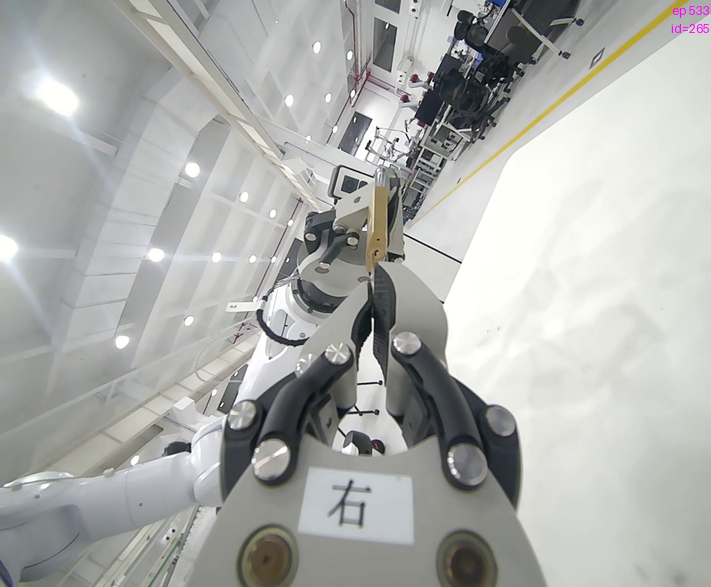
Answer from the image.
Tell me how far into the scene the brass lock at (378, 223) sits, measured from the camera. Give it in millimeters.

Roughly 150 millimetres from the viewpoint.

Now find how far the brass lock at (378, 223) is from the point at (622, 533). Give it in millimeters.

About 224 millimetres apart.

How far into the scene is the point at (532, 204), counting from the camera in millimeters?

Around 391 millimetres.

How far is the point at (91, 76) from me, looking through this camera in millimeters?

Its depth is about 2419 millimetres.

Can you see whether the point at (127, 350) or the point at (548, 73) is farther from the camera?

The point at (127, 350), it's more distant.

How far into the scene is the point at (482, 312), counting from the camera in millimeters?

The camera is 402 millimetres from the point at (482, 312).

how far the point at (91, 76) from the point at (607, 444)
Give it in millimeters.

The distance is about 4398 millimetres.

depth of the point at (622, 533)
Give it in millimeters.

Close to 129 millimetres.

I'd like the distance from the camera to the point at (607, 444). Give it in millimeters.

The point at (607, 444) sits about 163 millimetres away.

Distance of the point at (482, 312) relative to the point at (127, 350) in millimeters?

About 5162 millimetres.

